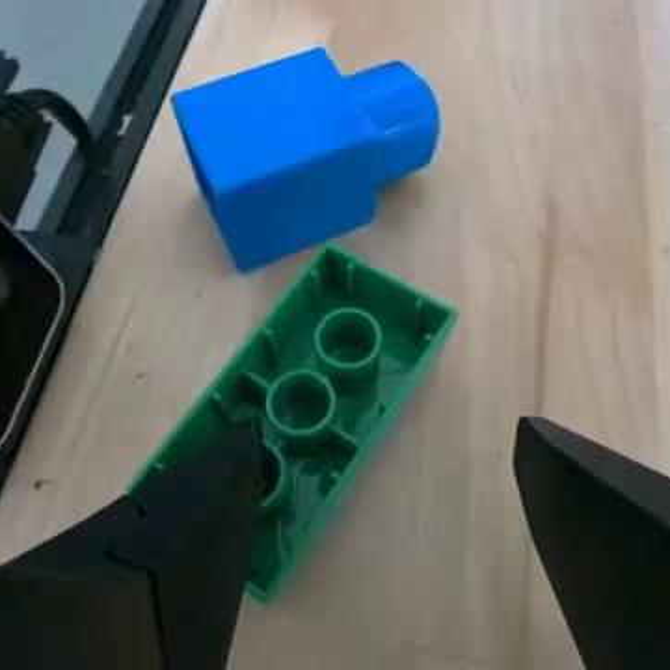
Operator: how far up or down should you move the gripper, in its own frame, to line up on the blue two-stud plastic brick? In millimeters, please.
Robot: up by 51 millimetres
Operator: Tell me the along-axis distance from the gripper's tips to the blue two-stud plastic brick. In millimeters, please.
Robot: 38 millimetres
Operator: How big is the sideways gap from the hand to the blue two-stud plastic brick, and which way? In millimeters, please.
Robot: left by 15 millimetres
